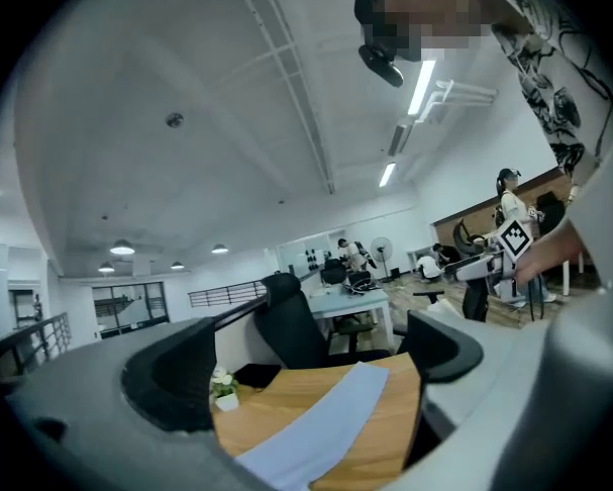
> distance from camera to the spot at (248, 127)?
2.13 m
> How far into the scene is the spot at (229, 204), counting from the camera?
4.27 m
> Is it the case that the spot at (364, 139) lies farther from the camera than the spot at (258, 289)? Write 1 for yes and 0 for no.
0
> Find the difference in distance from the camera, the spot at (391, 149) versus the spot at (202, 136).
0.50 m
